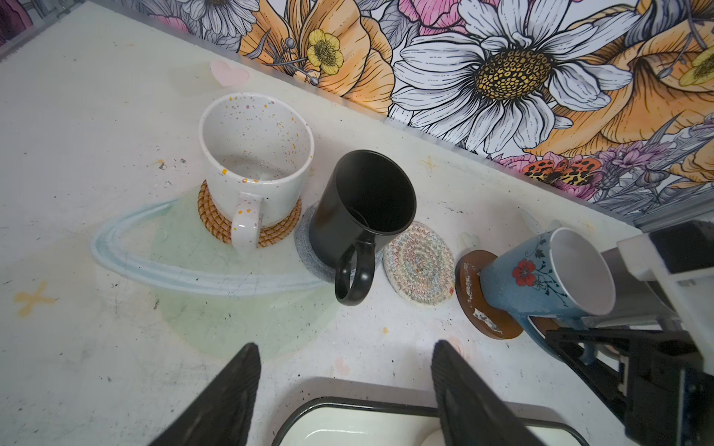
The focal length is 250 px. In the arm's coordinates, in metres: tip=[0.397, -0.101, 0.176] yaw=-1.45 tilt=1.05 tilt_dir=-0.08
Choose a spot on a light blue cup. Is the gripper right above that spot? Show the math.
Light blue cup: at (551, 277)
Going straight down, the gripper lands at: (284, 372)
Error right in the picture ≈ 0.224 m
Error up in the picture ≈ 0.070 m
Picture right, in the arm's axes = (cos(yaw), sin(yaw)) = (cos(-1.45), sin(-1.45)) = (0.121, -0.993)
Picture up, in the arm's axes = (-sin(yaw), cos(yaw)) = (0.993, 0.121)
Move = error right · picture right + error up · picture up = 0.224 · (0.121, -0.993) + 0.070 · (0.993, 0.121) = (0.097, -0.214) m
New position = tip + move = (0.397, -0.101) + (0.097, -0.214) = (0.494, -0.315) m
Length of the move = √(0.097² + (-0.214)²) = 0.235 m
Lined up (within 0.02 m)? 0.235 ≥ 0.02, so no
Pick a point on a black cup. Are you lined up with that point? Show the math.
Black cup: at (348, 216)
Going straight down, the gripper lands at: (284, 372)
Error right in the picture ≈ 0.023 m
Error up in the picture ≈ 0.097 m
Picture right, in the arm's axes = (cos(yaw), sin(yaw)) = (cos(-1.45), sin(-1.45)) = (0.121, -0.993)
Picture up, in the arm's axes = (-sin(yaw), cos(yaw)) = (0.993, 0.121)
Move = error right · picture right + error up · picture up = 0.023 · (0.121, -0.993) + 0.097 · (0.993, 0.121) = (0.099, -0.011) m
New position = tip + move = (0.397, -0.101) + (0.099, -0.011) = (0.496, -0.112) m
Length of the move = √(0.099² + (-0.011)²) = 0.100 m
Lined up (within 0.02 m)? 0.100 ≥ 0.02, so no
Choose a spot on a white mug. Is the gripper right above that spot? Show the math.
White mug: at (256, 140)
Going straight down, the gripper lands at: (284, 372)
Error right in the picture ≈ -0.061 m
Error up in the picture ≈ 0.193 m
Picture right, in the arm's axes = (cos(yaw), sin(yaw)) = (cos(-1.45), sin(-1.45)) = (0.121, -0.993)
Picture up, in the arm's axes = (-sin(yaw), cos(yaw)) = (0.993, 0.121)
Move = error right · picture right + error up · picture up = -0.061 · (0.121, -0.993) + 0.193 · (0.993, 0.121) = (0.184, 0.084) m
New position = tip + move = (0.397, -0.101) + (0.184, 0.084) = (0.581, -0.017) m
Length of the move = √(0.184² + 0.084²) = 0.202 m
Lined up (within 0.02 m)? 0.202 ≥ 0.02, so no
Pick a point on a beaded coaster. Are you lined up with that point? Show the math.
Beaded coaster: at (417, 254)
Going straight down, the gripper lands at: (284, 372)
Error right in the picture ≈ 0.153 m
Error up in the picture ≈ 0.123 m
Picture right, in the arm's axes = (cos(yaw), sin(yaw)) = (cos(-1.45), sin(-1.45)) = (0.121, -0.993)
Picture up, in the arm's axes = (-sin(yaw), cos(yaw)) = (0.993, 0.121)
Move = error right · picture right + error up · picture up = 0.153 · (0.121, -0.993) + 0.123 · (0.993, 0.121) = (0.141, -0.137) m
New position = tip + move = (0.397, -0.101) + (0.141, -0.137) = (0.538, -0.238) m
Length of the move = √(0.141² + (-0.137)²) = 0.197 m
Lined up (within 0.02 m)? 0.197 ≥ 0.02, so no
